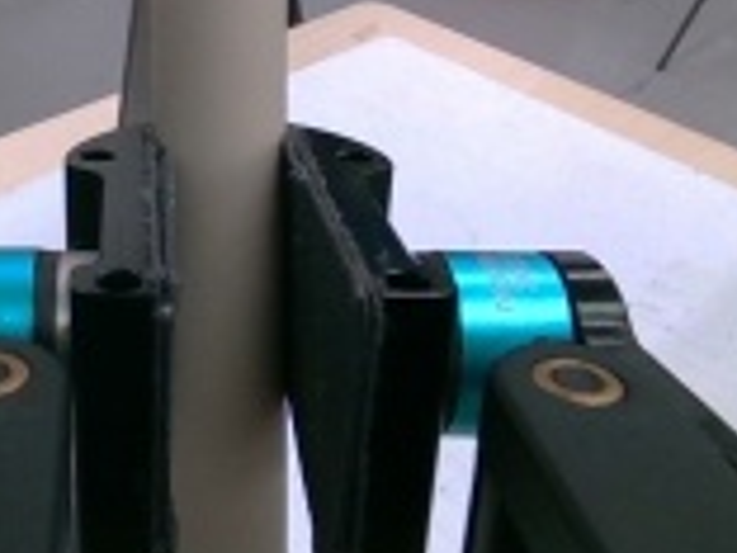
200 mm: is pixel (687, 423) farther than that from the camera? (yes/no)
no
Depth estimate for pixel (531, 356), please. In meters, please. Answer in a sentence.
The depth of pixel (531, 356) is 0.079 m.
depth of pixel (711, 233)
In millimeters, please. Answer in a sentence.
The camera is separated from pixel (711, 233) by 708 mm.
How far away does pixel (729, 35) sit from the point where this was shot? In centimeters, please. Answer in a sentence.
Pixel (729, 35) appears at a camera distance of 294.2 cm.
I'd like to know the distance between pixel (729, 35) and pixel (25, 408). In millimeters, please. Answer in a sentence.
Taking depth into account, pixel (729, 35) and pixel (25, 408) are 3099 mm apart.
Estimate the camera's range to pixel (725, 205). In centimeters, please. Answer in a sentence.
The distance between the lens and pixel (725, 205) is 74.4 cm.
